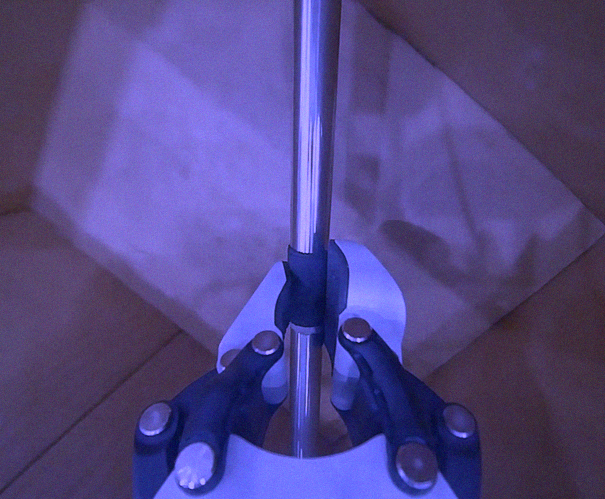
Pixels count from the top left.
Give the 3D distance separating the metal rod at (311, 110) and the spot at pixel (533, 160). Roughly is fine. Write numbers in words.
eleven centimetres

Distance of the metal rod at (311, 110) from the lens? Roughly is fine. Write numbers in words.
nine centimetres

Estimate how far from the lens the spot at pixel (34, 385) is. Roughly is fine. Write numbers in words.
sixteen centimetres

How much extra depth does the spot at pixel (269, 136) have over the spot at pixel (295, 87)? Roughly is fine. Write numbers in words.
six centimetres

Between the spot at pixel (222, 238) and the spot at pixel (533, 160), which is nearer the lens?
the spot at pixel (533, 160)

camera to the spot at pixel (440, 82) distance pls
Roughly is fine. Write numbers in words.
thirteen centimetres

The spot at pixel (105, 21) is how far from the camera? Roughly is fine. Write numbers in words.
fifteen centimetres

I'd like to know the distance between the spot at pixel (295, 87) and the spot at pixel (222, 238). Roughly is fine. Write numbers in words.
eleven centimetres

